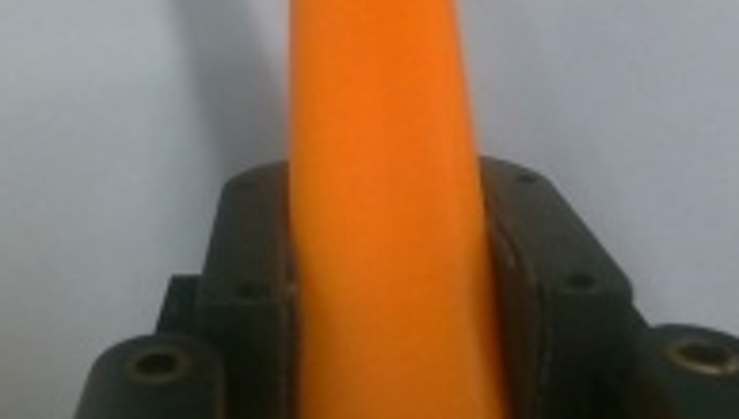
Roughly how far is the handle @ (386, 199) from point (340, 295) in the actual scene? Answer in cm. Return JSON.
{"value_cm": 1.2}
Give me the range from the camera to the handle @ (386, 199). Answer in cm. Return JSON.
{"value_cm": 8.9}
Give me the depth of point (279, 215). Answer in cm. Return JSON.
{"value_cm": 9.3}
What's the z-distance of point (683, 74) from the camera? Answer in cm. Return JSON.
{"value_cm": 19.8}
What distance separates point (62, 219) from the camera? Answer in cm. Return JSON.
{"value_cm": 15.8}
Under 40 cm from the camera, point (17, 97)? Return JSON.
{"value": true}
